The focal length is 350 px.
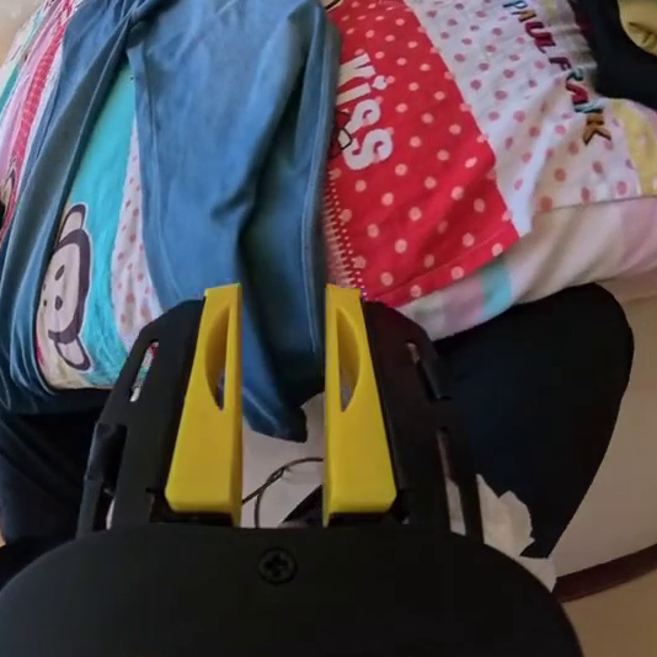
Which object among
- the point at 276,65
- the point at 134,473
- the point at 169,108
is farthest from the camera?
the point at 169,108

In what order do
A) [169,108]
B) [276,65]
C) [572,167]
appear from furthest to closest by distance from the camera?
[169,108]
[276,65]
[572,167]

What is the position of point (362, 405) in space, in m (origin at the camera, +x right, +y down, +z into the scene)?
(0.008, 0.018, 0.081)

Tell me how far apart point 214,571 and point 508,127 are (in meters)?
0.25

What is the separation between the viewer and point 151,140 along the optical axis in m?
0.30

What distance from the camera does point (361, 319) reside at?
10.4 centimetres

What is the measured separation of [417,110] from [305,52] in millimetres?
115

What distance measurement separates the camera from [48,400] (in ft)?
1.33

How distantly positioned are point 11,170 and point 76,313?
1.654ft

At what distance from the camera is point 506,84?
18.6 cm

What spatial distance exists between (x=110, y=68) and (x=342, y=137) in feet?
1.38

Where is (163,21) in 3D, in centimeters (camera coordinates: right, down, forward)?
(-22.6, -44.6, 34.0)

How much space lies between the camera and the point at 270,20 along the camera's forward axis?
0.25 metres

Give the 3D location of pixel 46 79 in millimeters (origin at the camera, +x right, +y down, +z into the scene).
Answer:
(-614, -553, 473)

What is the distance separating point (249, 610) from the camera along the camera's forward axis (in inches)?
1.59

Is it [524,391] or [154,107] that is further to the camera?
[154,107]

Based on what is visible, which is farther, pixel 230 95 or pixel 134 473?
pixel 230 95

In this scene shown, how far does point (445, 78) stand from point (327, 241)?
0.15m

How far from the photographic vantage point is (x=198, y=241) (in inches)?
9.79

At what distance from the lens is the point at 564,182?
17.3 centimetres

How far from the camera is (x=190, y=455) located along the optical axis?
0.216 ft

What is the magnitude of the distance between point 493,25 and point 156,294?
0.36m

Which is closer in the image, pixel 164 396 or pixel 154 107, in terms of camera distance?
pixel 164 396
